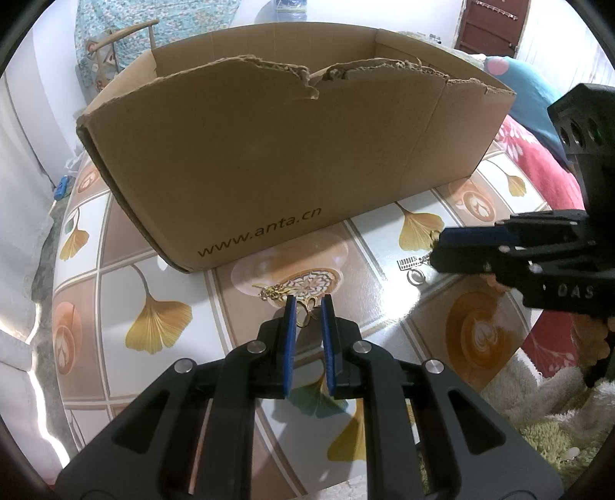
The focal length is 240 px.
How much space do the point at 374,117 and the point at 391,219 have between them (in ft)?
0.298

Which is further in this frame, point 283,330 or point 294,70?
point 283,330

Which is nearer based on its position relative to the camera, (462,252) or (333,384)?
(333,384)

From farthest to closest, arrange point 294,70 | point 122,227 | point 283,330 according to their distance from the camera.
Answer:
point 122,227, point 283,330, point 294,70

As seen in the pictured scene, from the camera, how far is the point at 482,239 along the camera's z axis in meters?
0.111

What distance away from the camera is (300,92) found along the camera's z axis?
2.70 inches

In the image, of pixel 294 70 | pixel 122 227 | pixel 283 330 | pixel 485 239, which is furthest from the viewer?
pixel 122 227

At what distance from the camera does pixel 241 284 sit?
5.33 inches

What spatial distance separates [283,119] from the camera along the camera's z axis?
77 millimetres

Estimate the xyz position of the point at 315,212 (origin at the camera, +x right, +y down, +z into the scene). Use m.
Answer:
(0.003, -0.019, 0.139)

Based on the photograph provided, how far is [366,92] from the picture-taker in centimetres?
7.9

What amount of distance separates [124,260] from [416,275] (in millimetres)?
210

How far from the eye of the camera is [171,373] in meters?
0.059

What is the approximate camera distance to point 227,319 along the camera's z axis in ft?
0.405

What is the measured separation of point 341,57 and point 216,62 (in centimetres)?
28.8

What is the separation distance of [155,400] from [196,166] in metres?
0.082

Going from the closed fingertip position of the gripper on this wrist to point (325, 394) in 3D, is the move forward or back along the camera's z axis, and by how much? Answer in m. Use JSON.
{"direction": "back", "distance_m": 0.026}

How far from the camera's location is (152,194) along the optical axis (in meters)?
0.076

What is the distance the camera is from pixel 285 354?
76mm

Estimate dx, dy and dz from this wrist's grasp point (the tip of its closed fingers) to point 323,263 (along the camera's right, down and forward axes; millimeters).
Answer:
(9, -23, 16)

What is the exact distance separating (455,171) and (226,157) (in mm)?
200

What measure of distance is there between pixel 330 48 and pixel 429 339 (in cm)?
33.4

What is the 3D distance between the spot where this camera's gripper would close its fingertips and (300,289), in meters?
0.012

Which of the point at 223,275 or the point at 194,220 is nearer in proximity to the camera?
the point at 194,220

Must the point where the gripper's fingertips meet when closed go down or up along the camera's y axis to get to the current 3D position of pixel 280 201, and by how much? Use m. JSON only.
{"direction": "up", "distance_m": 0.057}

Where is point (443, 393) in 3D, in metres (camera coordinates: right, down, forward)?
(0.040, 0.045, 0.052)

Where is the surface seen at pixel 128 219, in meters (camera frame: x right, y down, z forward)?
(-0.155, -0.021, 0.156)
